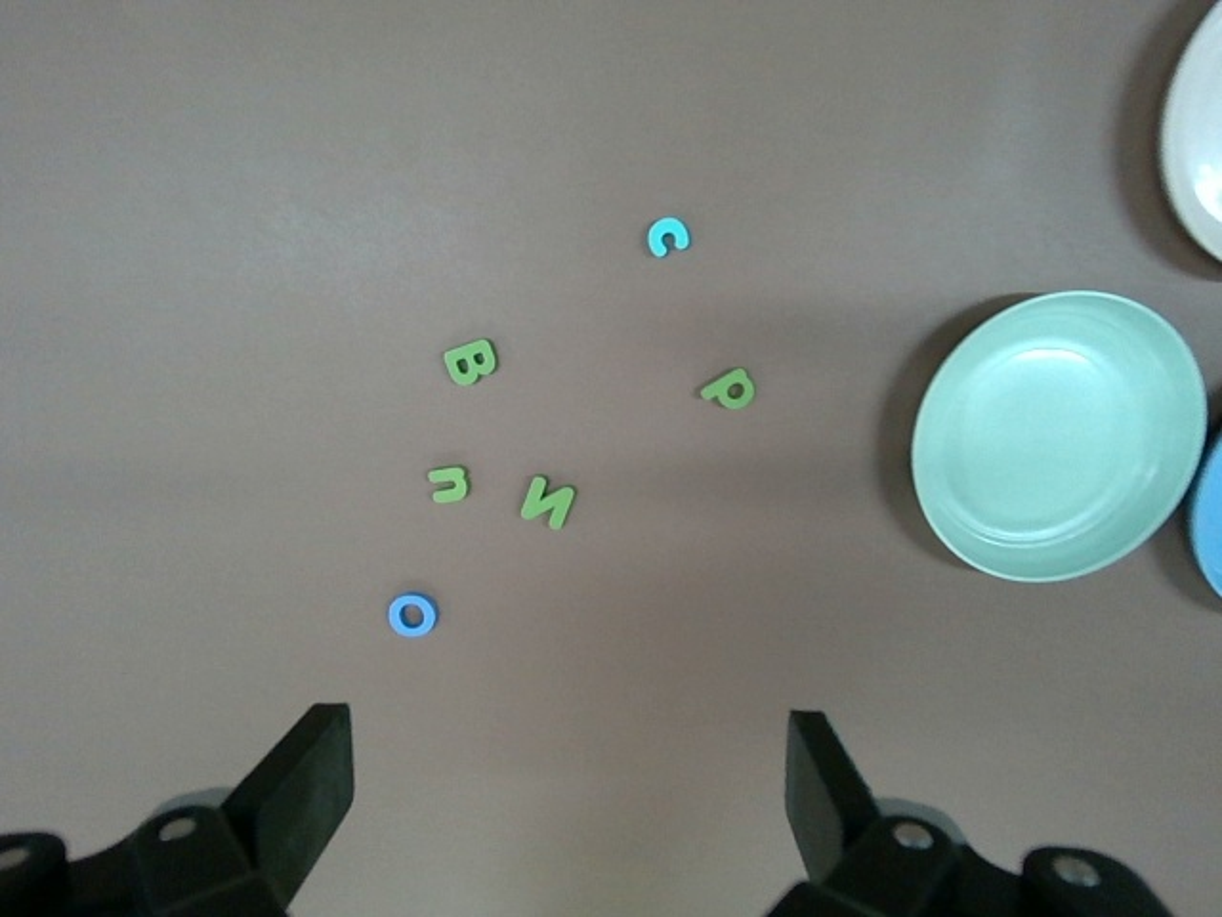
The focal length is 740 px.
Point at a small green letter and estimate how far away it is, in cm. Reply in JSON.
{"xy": [472, 362], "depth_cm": 48.2}
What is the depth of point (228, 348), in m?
0.480
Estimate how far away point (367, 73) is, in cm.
44.4
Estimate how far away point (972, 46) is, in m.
0.454
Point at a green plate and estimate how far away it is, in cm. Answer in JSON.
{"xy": [1058, 438], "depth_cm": 51.1}
